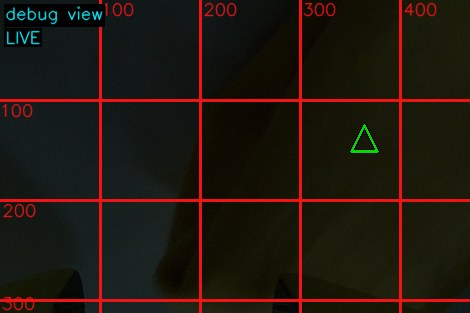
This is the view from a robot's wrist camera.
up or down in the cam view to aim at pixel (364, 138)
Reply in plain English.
To face pixel (364, 138) head-on, the arm should shift in its camera frame up.

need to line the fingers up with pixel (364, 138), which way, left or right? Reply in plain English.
For alignment with pixel (364, 138), the direction of travel is right.

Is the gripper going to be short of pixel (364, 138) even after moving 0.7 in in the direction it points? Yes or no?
yes

